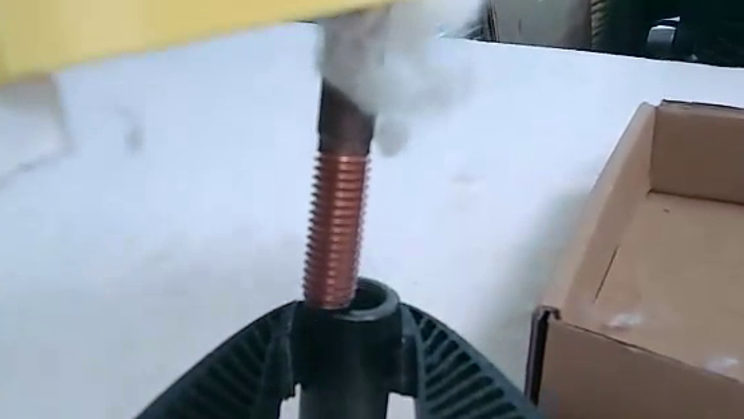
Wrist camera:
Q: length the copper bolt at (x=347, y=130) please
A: About 4.0 cm, I think.
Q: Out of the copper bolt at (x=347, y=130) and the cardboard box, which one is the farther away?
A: The cardboard box, by depth.
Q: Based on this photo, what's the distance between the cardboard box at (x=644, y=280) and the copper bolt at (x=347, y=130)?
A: Just about 16.8 cm.
